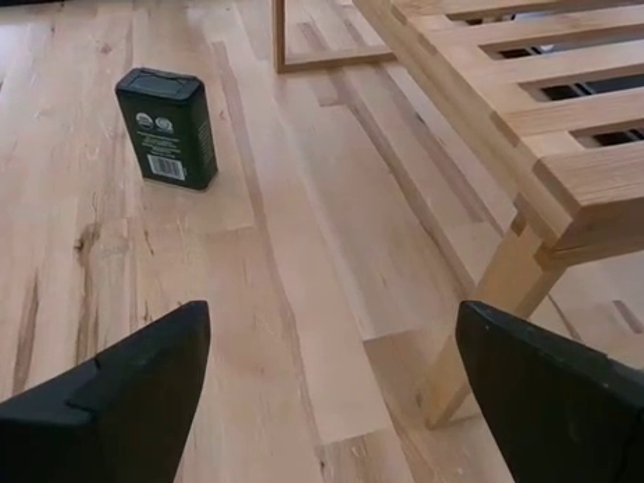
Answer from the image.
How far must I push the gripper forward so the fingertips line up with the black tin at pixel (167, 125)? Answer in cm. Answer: 23.9 centimeters.
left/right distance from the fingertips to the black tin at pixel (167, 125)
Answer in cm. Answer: 10.1 centimeters to the left.
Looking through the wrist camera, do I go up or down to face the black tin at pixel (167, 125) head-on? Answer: Up.
